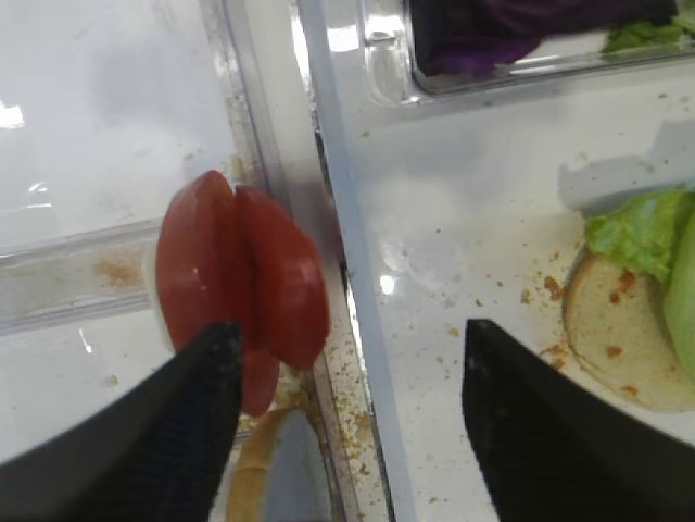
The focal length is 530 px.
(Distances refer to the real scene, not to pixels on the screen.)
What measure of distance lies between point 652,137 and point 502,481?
0.168m

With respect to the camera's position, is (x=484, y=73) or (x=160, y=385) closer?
(x=160, y=385)

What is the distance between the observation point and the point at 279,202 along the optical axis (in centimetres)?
21.9

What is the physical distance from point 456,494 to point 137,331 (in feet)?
0.536

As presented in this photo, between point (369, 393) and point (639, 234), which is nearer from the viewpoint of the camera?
point (639, 234)

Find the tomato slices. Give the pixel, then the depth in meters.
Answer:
(241, 285), 0.167 meters

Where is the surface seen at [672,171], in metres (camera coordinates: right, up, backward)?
(0.129, 0.026, -0.214)

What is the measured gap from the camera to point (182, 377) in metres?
0.090

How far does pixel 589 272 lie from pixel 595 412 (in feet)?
0.485

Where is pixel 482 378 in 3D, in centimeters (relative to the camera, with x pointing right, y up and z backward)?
(2.6, -2.8, -10.5)

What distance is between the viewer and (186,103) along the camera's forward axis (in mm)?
212

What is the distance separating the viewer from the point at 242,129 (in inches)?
8.38

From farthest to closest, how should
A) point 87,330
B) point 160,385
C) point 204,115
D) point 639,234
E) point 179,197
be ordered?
point 87,330, point 204,115, point 639,234, point 179,197, point 160,385

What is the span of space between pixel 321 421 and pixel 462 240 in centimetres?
10.2

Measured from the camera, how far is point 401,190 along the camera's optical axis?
21.6cm

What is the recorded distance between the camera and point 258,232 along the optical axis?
0.539 ft

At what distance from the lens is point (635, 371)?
221 mm

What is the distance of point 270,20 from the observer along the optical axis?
0.202m
